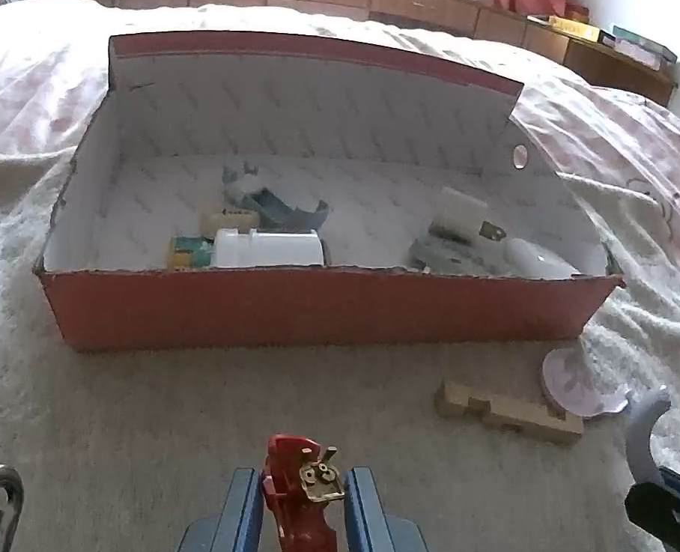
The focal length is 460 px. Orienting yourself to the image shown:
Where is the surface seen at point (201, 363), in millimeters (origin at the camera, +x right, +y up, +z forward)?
(-59, -36, 187)

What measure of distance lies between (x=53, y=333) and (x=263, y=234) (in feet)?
0.351

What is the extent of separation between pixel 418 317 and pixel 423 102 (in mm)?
175

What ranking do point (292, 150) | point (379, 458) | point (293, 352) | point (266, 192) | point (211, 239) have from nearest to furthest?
point (379, 458), point (293, 352), point (211, 239), point (266, 192), point (292, 150)

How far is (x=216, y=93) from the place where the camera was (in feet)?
0.893

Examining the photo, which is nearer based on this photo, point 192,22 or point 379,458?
point 379,458

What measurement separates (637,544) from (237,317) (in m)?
0.217

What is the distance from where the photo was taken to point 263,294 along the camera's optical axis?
173mm

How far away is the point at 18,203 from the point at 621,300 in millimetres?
420

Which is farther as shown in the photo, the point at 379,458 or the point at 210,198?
the point at 210,198

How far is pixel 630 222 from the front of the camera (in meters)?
0.388

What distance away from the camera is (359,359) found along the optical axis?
205 millimetres

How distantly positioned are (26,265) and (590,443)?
308 mm

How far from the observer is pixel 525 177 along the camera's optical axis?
1.014 ft

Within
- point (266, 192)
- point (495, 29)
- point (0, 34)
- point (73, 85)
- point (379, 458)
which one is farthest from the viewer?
point (495, 29)

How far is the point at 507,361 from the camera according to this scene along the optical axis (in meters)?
0.223

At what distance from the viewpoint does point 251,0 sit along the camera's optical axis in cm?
200.6

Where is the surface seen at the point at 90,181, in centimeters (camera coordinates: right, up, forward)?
(-12.9, 5.5, 21.6)

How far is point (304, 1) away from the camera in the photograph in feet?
6.775

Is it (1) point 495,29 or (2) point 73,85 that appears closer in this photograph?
(2) point 73,85

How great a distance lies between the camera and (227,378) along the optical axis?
184 mm

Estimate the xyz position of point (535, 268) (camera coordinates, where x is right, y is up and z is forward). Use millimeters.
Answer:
(105, 7, 233)

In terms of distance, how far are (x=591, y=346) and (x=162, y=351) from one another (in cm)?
23.8
